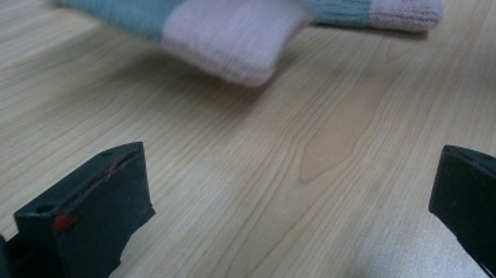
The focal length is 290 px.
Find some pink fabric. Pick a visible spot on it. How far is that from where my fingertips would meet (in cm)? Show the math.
Where the fingertips would meet: pixel (287, 164), depth ≈ 11.4 cm
Pink fabric: pixel (229, 30), depth ≈ 14.7 cm
Ahead = object depth - fingertip depth = 14.7 - 11.4 = 3.3 cm
Right of the fingertips ≈ -2.6 cm
Down from the fingertips ≈ -6.5 cm
Distance = √(ahead² + right² + down²) = √(3.3² + (-2.6)² + (-6.5)²) = 7.7 cm
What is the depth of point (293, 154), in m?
0.154
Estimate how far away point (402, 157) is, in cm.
15.2
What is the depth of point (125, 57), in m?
0.218
